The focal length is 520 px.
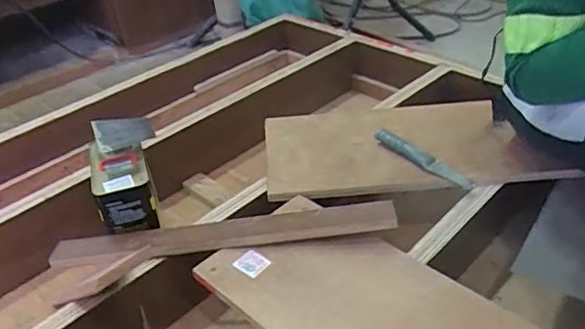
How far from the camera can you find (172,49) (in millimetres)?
2008

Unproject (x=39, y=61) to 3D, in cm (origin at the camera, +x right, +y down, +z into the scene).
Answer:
(-99.4, -40.5, 204.7)

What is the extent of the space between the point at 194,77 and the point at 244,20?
42.8cm

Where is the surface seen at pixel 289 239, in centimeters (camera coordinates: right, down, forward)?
(-0.5, 11.4, 78.5)

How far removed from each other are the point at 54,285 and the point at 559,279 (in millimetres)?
840

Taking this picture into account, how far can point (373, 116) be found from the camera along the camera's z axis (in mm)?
1130

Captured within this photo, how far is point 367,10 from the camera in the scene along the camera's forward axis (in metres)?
2.268

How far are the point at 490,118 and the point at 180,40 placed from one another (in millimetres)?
1387

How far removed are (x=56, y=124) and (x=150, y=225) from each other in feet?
1.720

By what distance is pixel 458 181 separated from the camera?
907 mm

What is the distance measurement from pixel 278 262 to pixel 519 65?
42.9 cm

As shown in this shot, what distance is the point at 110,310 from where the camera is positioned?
74.1cm

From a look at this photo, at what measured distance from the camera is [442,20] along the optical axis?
2.067 meters

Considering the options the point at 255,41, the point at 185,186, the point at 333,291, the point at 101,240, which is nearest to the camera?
the point at 333,291

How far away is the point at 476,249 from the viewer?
36.44 inches

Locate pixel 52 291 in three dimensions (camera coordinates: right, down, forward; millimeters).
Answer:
(-429, 227, 931)

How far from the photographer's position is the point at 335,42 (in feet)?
4.565

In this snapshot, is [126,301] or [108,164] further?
[108,164]

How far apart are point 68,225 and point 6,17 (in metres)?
1.334

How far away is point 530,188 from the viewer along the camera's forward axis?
3.142 feet

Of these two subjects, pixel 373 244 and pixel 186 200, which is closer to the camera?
pixel 373 244

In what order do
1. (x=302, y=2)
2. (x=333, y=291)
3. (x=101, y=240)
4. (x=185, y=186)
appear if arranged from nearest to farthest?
(x=333, y=291), (x=101, y=240), (x=185, y=186), (x=302, y=2)

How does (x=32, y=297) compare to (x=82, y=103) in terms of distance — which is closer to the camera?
(x=32, y=297)
